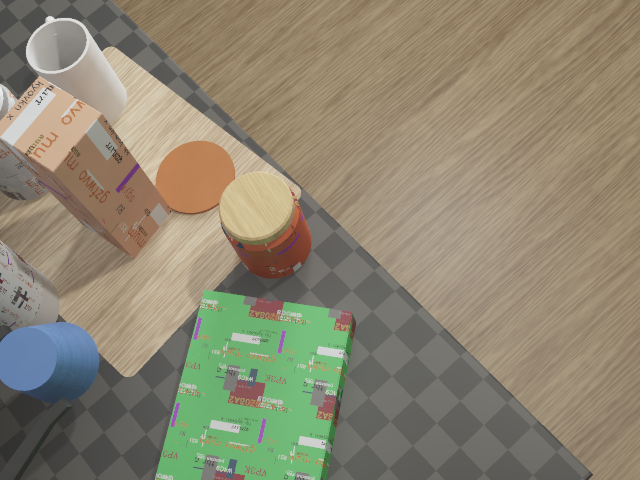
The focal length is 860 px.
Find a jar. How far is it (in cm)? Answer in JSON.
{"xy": [265, 225], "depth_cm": 77.2}
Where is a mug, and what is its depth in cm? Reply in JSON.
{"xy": [84, 74], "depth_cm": 87.8}
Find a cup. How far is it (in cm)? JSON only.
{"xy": [49, 361], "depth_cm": 69.0}
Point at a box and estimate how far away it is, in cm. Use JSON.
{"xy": [84, 165], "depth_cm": 74.0}
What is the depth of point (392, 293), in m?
0.836
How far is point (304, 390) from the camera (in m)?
0.776
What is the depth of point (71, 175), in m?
0.731
